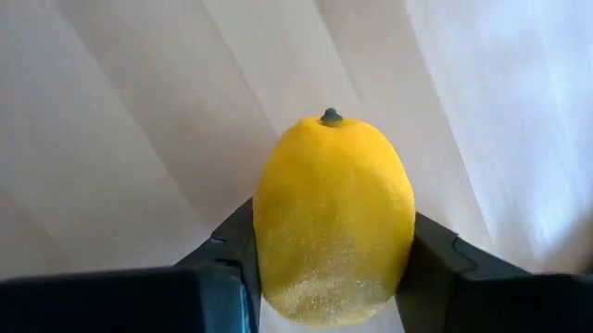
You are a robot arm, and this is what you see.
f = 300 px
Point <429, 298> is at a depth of 69mm.
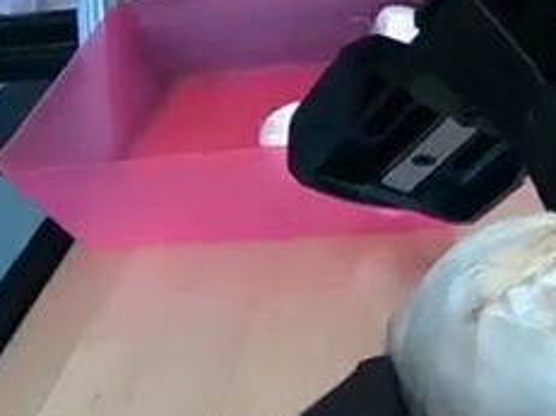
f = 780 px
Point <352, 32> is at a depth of 548mm.
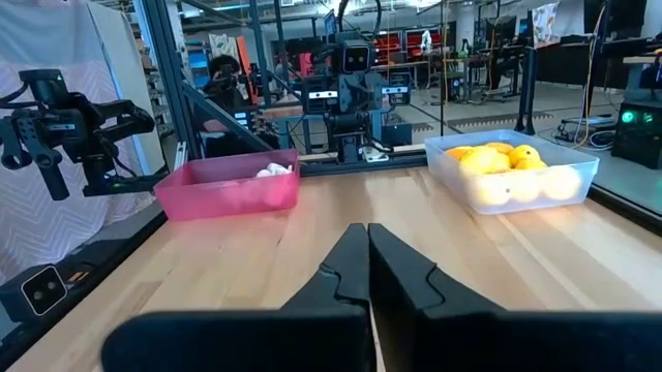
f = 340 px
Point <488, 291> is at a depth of 333mm.
